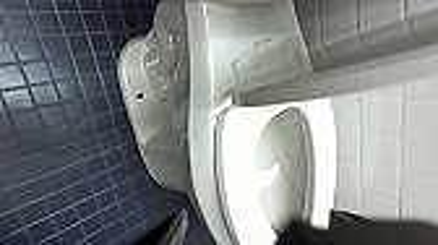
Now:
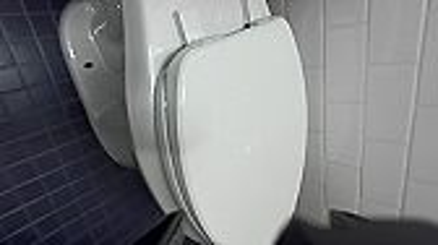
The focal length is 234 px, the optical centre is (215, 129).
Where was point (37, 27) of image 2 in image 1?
[100, 64]
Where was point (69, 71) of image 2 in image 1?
[122, 101]
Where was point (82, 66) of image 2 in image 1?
[134, 97]
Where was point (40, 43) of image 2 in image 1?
[101, 77]
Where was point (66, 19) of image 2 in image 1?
[124, 56]
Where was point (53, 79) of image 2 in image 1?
[109, 108]
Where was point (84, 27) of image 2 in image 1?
[137, 63]
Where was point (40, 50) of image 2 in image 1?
[101, 84]
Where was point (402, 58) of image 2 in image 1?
out of view
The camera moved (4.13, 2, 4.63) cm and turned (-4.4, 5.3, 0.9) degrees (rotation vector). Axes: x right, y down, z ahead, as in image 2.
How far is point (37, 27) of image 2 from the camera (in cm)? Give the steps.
Same point in image 1: (100, 64)
Lens distortion: small
Corrected for the turn = (100, 64) rotated by (4.4, -5.3, -0.9) degrees = (67, 42)
Shift in x = 67 - 37 = 30 px
Pixels from centre = 67 - 215 = -148 px
Depth = (focal length * move right - pixels from centre * move ahead) / shift = (234 * 4.13 - (-148) * 4.63) / 30 = (966.42 - (-685.24)) / 30 = 1651.66 / 30 = 55.1 cm
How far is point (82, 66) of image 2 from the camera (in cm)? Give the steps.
Same point in image 1: (134, 97)
Lens distortion: small
Corrected for the turn = (134, 97) rotated by (4.4, -5.3, -0.9) degrees = (107, 78)
Shift in x = 107 - 82 = 25 px
Pixels from centre = 107 - 215 = -108 px
Depth = (focal length * move right - pixels from centre * move ahead) / shift = (234 * 4.13 - (-108) * 4.63) / 25 = (966.42 - (-500.04)) / 25 = 1466.46 / 25 = 58.7 cm
